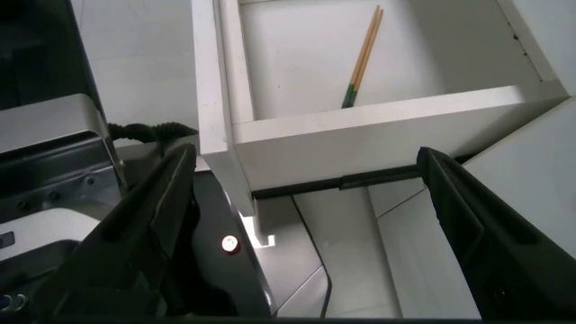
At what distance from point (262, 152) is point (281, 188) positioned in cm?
12.6

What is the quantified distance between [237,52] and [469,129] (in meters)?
0.224

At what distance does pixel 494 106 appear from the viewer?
9.06 inches

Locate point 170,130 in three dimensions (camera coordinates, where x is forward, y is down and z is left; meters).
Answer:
(0.573, -0.059, 0.228)

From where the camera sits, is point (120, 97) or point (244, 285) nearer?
point (244, 285)

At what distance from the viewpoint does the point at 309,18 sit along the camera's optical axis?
450 millimetres

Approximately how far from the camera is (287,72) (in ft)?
1.376

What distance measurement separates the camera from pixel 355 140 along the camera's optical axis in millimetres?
259

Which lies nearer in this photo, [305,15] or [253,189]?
[253,189]

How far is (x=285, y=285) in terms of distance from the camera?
0.452m

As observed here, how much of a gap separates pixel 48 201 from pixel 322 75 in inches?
14.18

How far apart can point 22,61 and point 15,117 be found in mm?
79

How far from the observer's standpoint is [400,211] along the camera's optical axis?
0.457 m

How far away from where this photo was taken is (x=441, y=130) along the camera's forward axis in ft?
0.860

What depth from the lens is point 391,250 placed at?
511 mm

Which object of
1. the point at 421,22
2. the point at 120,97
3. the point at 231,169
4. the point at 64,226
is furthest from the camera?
the point at 120,97

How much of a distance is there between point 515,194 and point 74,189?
41.9 centimetres

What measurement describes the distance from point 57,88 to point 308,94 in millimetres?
296

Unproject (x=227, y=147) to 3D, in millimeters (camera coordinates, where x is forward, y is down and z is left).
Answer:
(196, -9, 40)

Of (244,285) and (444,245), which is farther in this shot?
(244,285)

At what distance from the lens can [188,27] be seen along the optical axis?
94.3 centimetres

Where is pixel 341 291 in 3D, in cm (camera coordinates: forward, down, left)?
(62.1, 27.7, -11.6)

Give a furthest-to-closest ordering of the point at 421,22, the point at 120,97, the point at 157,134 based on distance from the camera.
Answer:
the point at 120,97 > the point at 157,134 > the point at 421,22
